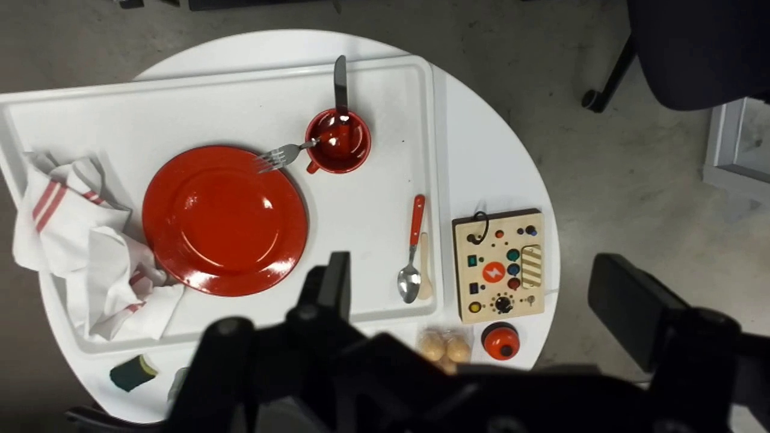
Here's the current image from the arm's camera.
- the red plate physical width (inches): 10.2
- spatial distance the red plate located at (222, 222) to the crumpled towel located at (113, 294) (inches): 7.4
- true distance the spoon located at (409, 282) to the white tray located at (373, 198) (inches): 6.3
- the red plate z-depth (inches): 28.2
